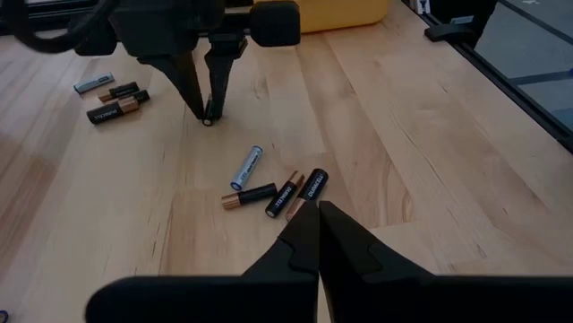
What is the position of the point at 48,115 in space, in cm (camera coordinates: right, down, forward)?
(-26.4, -5.4, 31.6)

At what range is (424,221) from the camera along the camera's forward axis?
0.686ft

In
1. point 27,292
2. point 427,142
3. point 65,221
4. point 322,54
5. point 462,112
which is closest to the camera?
point 27,292

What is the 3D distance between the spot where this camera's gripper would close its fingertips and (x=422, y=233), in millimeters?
129

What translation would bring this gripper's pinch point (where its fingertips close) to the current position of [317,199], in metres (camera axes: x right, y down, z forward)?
(0.012, 0.008, 0.110)

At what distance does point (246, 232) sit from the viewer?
8.30 inches

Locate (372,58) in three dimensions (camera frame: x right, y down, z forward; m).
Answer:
(0.104, -0.129, 0.355)

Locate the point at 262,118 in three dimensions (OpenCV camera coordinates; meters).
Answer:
(-0.026, -0.046, 0.292)

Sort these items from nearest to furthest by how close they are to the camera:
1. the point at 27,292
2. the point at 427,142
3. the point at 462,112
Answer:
the point at 27,292
the point at 427,142
the point at 462,112

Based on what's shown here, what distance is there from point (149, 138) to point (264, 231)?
15.6 centimetres

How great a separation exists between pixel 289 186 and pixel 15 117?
0.323 m

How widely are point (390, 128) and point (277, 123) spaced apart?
0.358 ft

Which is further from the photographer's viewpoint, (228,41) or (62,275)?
(228,41)

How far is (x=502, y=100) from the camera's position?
11.47 inches

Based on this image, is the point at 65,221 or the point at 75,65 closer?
the point at 65,221

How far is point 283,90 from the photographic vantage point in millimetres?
323

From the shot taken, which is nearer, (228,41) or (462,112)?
(228,41)

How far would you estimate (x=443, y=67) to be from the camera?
33.6cm

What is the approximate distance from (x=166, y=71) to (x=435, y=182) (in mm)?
242

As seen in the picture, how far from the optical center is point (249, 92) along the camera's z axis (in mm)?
322

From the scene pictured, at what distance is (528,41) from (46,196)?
8.082 ft

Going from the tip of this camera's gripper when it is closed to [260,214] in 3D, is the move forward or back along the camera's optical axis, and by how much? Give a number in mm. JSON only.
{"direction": "forward", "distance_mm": 110}

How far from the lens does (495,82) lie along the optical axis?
311 mm

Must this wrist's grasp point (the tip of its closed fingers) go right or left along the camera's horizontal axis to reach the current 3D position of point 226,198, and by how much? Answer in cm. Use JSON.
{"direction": "left", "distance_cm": 5.8}

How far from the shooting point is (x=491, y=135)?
0.858 ft

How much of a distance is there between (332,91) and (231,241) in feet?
0.641

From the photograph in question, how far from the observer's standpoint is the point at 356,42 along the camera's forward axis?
384 millimetres
